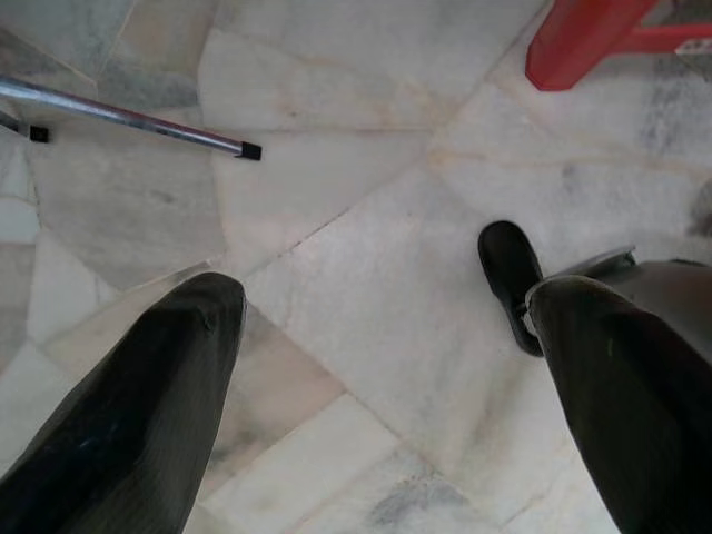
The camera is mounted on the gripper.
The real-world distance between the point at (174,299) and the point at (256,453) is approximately 70 centimetres.
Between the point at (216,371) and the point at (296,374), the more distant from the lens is the point at (296,374).
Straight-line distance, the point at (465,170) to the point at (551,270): 19 centimetres.
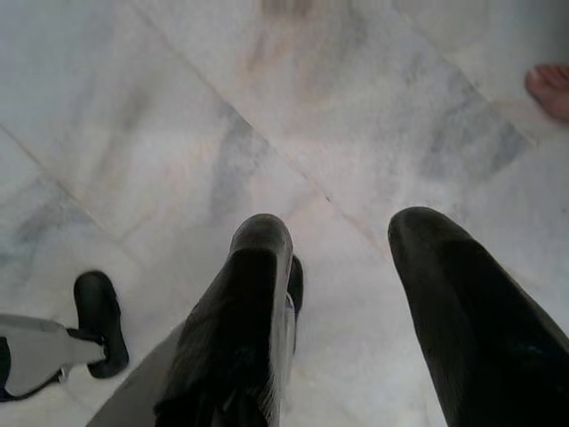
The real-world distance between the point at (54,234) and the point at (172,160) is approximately 26 centimetres.
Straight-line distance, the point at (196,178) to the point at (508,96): 57 centimetres.
